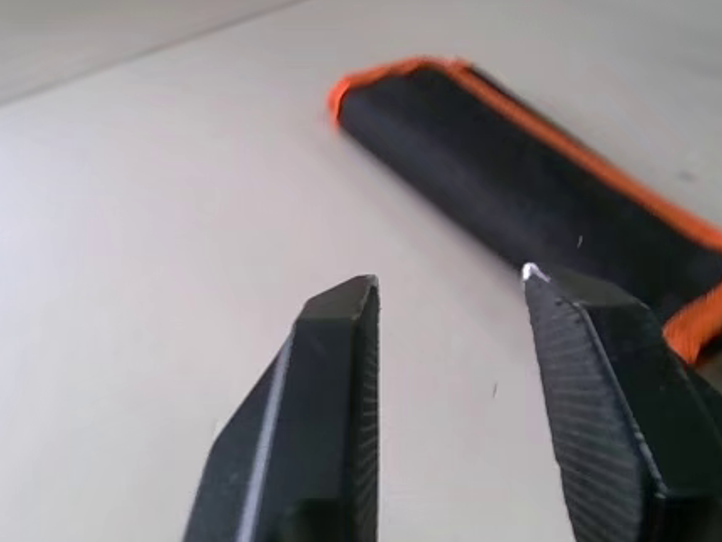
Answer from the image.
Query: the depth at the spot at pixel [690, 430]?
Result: approximately 6.0cm
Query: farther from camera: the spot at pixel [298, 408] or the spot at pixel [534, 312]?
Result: the spot at pixel [534, 312]
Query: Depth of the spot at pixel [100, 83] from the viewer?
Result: approximately 29.3cm
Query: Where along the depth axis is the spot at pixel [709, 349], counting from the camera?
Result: approximately 18.7cm
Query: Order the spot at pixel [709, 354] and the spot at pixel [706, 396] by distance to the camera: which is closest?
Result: the spot at pixel [706, 396]
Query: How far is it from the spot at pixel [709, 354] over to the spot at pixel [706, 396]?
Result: approximately 14.1cm
